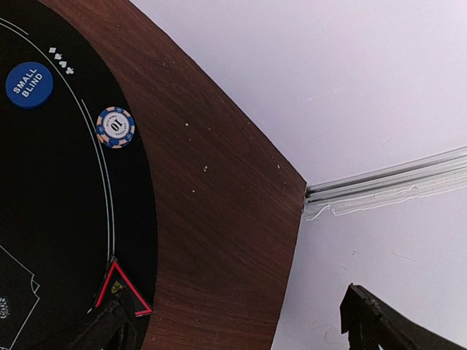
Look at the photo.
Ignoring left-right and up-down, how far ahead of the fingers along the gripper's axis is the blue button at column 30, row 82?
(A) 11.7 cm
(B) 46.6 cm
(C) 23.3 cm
A
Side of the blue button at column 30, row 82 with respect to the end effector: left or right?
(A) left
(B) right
A
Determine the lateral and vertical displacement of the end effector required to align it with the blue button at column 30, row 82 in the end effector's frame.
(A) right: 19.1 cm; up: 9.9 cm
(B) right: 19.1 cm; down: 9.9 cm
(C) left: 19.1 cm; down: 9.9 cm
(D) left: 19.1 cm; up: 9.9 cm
D
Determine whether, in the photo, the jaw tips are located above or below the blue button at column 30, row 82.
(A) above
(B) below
B
